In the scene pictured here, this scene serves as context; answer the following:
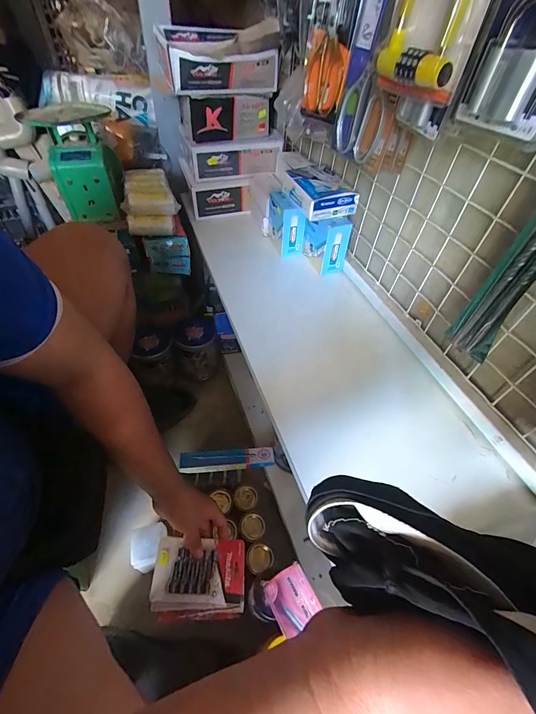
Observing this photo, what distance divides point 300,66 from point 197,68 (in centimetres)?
19.7

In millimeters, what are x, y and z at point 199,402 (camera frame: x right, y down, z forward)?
(-192, 126, 892)

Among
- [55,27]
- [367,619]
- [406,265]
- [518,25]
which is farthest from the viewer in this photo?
[55,27]

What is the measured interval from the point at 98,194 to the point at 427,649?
0.82m

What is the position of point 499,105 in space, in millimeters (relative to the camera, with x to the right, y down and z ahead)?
(189, -205, 261)

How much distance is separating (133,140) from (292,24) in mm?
423

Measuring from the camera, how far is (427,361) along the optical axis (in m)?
0.54

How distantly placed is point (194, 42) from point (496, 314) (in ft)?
2.60

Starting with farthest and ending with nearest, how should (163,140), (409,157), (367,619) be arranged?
(163,140) > (409,157) > (367,619)

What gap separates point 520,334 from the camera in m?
0.42

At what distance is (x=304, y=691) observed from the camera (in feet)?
0.44

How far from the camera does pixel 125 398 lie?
403mm

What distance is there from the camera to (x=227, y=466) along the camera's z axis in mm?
695

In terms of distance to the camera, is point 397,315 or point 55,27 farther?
point 55,27

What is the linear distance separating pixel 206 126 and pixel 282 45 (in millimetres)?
214

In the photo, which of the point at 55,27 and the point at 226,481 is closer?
the point at 226,481

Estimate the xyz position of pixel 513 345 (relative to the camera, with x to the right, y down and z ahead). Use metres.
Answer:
(0.328, -0.015, 0.429)

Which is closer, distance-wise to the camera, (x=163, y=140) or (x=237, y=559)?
(x=237, y=559)

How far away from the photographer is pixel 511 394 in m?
0.44

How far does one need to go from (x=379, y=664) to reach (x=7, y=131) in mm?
1063

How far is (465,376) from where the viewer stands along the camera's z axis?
0.50m

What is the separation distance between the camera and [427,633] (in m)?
0.14

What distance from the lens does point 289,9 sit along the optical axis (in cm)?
57.2
